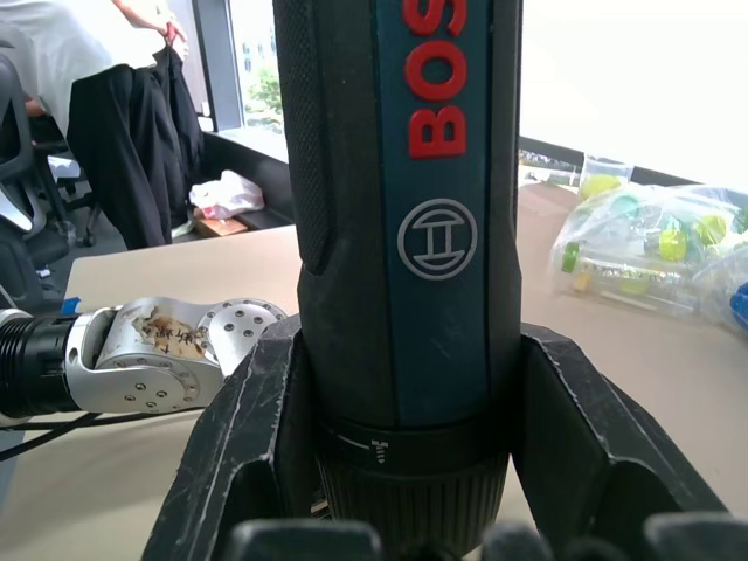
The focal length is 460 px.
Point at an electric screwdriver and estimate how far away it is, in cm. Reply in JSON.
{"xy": [399, 90], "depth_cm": 5.9}
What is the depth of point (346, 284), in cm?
6.6
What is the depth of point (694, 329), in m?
0.456
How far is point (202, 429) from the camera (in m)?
0.061
